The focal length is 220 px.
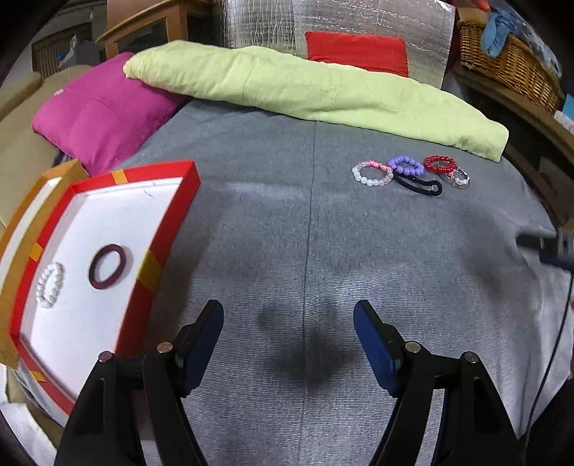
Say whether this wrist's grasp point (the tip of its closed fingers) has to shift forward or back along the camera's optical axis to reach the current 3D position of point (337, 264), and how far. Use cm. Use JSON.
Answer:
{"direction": "forward", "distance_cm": 3.9}

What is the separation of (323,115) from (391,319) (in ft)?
1.159

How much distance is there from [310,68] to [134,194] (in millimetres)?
361

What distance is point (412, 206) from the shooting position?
0.212m

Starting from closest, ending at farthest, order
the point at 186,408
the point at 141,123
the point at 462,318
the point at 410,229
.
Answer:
1. the point at 186,408
2. the point at 462,318
3. the point at 410,229
4. the point at 141,123

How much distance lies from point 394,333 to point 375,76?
0.478 m

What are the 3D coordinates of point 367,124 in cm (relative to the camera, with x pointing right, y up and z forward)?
(14.8, 22.2, 33.8)

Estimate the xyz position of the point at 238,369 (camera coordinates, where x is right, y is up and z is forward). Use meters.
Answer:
(-0.030, -0.078, 0.121)

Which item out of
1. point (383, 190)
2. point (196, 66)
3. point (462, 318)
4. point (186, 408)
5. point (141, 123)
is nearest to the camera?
point (186, 408)

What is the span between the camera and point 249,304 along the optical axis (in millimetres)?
148

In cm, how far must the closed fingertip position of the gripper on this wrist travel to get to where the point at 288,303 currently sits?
1.9

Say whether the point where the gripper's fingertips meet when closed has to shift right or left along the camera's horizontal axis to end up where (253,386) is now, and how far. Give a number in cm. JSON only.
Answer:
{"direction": "left", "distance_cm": 2.0}

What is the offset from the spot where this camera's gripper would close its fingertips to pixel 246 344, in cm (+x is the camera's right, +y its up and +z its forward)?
(-2.6, -2.9, 0.1)

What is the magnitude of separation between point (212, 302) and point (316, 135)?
0.298 metres

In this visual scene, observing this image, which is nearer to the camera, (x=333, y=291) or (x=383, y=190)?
(x=333, y=291)

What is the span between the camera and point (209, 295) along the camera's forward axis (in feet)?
0.496

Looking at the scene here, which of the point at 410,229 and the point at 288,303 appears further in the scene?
the point at 410,229

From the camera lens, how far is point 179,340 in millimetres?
77

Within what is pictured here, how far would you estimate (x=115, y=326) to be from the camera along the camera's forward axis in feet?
0.421

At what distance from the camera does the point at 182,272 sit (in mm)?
163

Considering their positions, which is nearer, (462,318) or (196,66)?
(462,318)

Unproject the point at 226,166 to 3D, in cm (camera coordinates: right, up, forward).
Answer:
(-7.5, 9.9, 25.4)

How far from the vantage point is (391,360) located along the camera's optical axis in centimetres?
6.6

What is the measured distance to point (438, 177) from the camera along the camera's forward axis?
254 millimetres

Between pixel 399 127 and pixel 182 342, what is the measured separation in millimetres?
447

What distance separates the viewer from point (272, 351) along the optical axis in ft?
0.424

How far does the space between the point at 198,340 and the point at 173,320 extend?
0.250 feet
